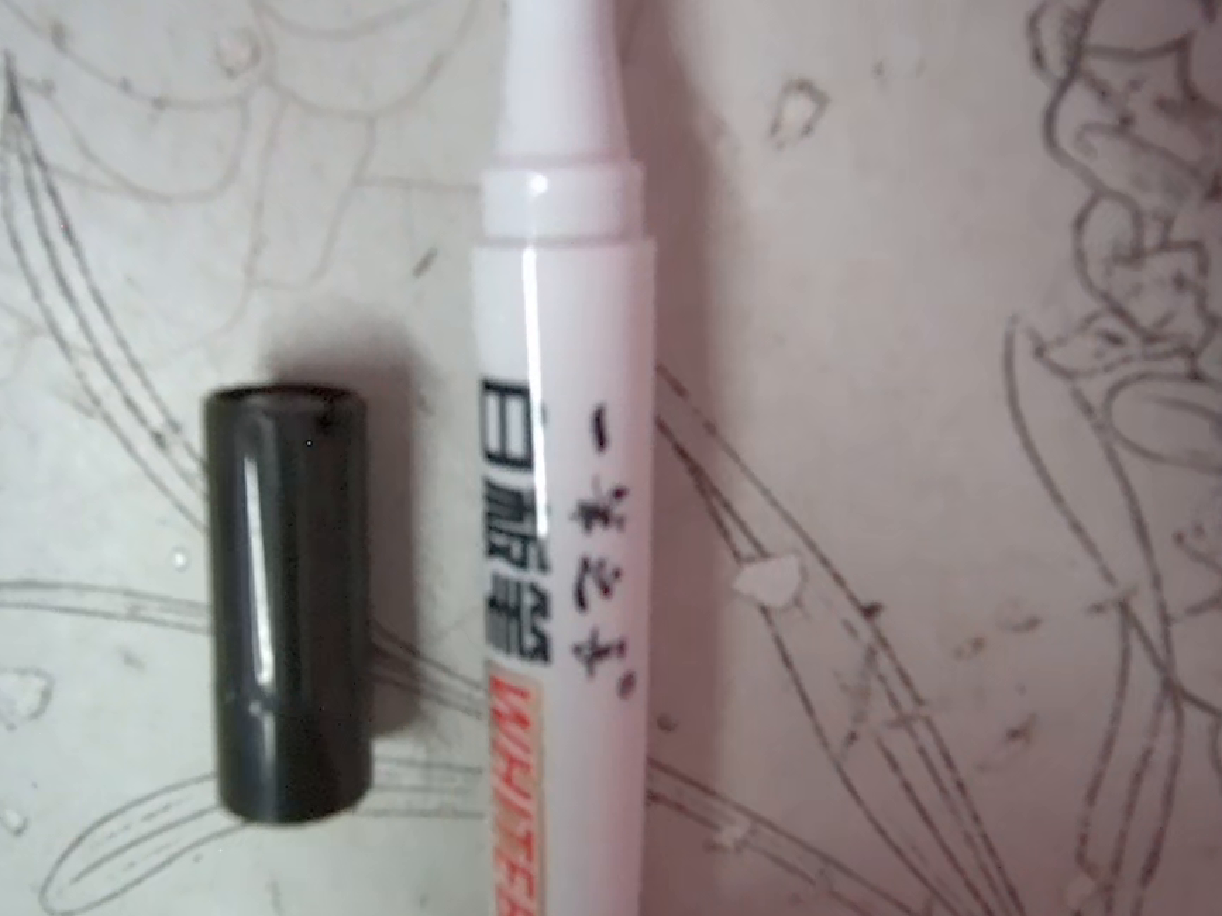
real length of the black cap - 3.5 centimeters
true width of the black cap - 1.3 centimeters
